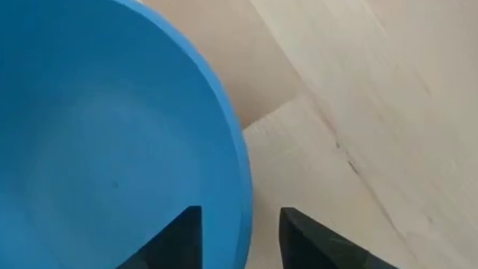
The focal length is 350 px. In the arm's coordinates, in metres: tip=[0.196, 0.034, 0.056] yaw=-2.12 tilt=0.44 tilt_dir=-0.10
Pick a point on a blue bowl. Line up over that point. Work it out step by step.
Blue bowl: pixel (54, 132)
Where the gripper would land: (261, 205)
Gap right in the picture: about -0.098 m
Gap up in the picture: about 0.035 m
Picture right, in the arm's axes = (cos(yaw), sin(yaw)) = (cos(-2.12), sin(-2.12)) = (-0.522, -0.853)
Picture up, in the arm's axes = (-sin(yaw), cos(yaw)) = (0.853, -0.522)
Move = gap right * picture right + gap up * picture up = -0.098 * (-0.522, -0.853) + 0.035 * (0.853, -0.522) = (0.081, 0.065) m
Target = tip + move = (0.196, 0.034) + (0.081, 0.065) = (0.277, 0.099) m
Distance to move = sqrt(0.081^2 + 0.065^2) = 0.104 m
Lined up before moving (within 0.02 m)? 0.104 >= 0.02, so no
